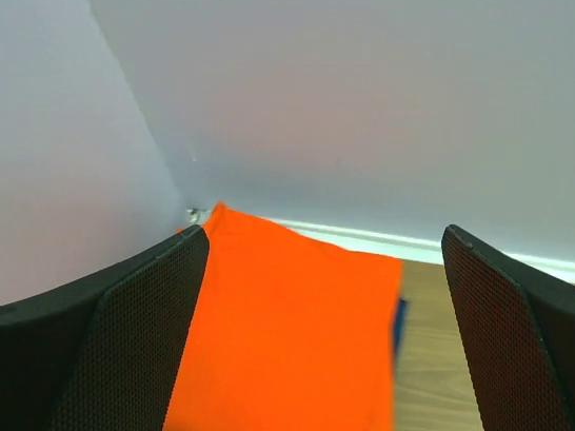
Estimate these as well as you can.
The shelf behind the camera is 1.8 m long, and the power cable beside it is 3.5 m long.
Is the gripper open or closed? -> The gripper is open, with its two fingers apart.
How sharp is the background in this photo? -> The background looks soft and slightly blurry.
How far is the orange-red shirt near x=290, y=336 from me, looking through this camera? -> 15.1 inches
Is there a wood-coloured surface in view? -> Yes, at the lower right.
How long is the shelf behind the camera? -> The shelf behind the camera is 1.8 m long.
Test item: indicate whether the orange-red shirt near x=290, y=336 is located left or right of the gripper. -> left
